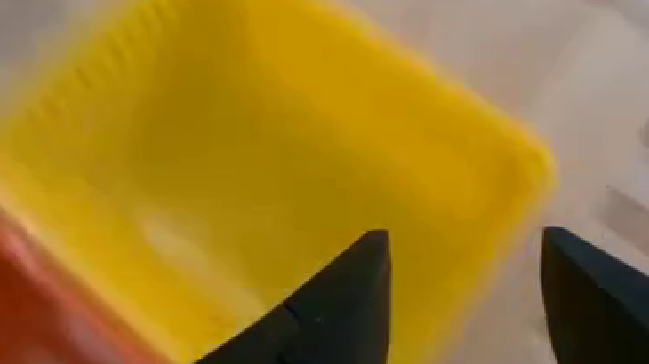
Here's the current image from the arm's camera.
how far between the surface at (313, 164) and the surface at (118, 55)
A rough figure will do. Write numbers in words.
Nine centimetres
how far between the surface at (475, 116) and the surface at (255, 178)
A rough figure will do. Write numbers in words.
Ten centimetres
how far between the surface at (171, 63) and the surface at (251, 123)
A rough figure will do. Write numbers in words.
Four centimetres
